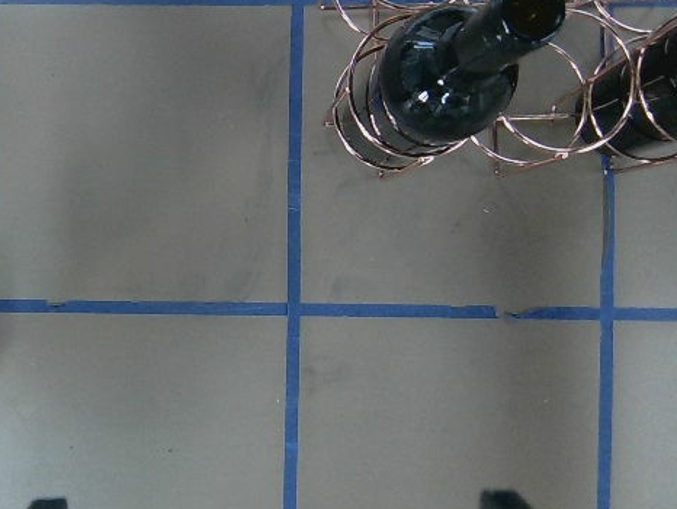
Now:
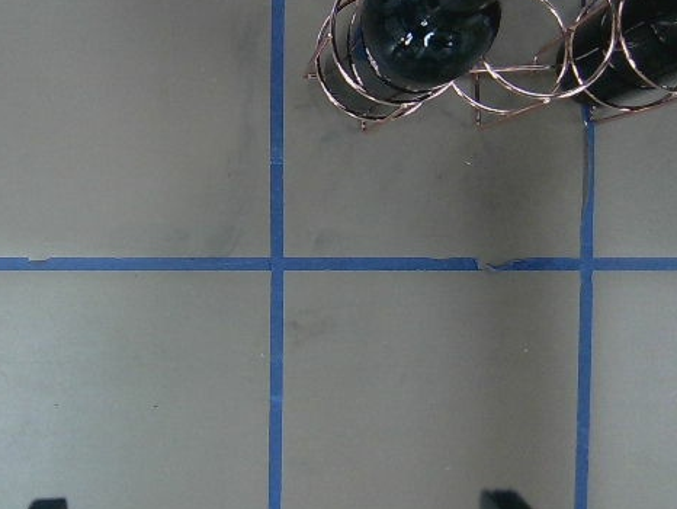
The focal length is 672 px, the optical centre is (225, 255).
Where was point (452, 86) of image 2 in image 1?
[470, 139]
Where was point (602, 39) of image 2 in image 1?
[621, 91]
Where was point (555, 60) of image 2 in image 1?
[574, 109]
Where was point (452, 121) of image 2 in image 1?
[470, 169]
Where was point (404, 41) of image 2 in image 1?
[421, 99]
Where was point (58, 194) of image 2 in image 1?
[78, 237]
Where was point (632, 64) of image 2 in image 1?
[651, 118]
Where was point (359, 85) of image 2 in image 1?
[376, 137]
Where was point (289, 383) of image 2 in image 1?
[305, 429]
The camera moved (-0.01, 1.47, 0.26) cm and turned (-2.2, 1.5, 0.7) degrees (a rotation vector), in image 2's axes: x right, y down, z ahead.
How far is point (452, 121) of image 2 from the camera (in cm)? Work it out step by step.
Match in image 1: (470, 169)
Lens distortion: small
Without the rotation = (470, 169) rotated by (2.2, -1.5, -0.7) degrees = (450, 141)
Shift in y = 141 - 121 = 20 px
Pixels from centre = 141 - 255 = -114 px
Depth = (focal length · move down - pixels from centre · move ahead) / shift = (672 · 1.47 - (-114) · 0.26) / 20 = (987.84 - (-29.64)) / 20 = 1017.48 / 20 = 50.9 cm
